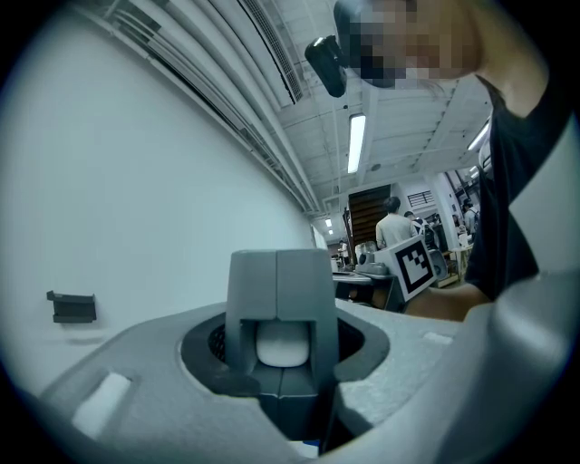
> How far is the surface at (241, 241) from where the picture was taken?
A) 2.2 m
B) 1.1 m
B
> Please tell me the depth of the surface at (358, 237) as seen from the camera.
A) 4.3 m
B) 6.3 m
A
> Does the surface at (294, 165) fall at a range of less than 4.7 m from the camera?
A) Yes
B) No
A
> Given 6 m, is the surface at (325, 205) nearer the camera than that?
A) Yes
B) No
A
